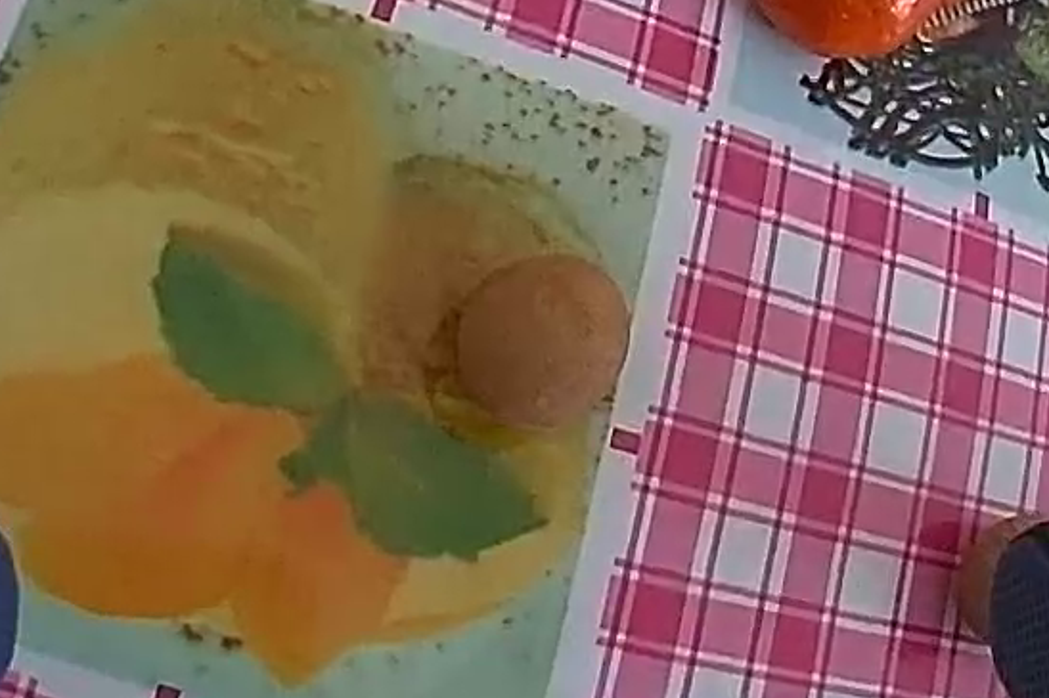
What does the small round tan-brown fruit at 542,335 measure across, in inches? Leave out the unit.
1
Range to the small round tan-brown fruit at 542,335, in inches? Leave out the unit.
7
